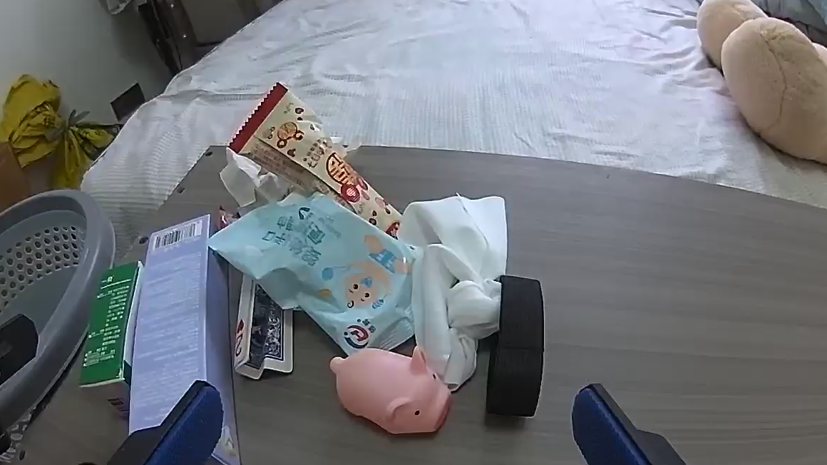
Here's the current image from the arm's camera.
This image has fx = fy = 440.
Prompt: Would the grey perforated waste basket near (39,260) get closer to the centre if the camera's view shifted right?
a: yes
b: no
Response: b

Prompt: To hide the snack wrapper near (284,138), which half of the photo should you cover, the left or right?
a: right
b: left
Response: b

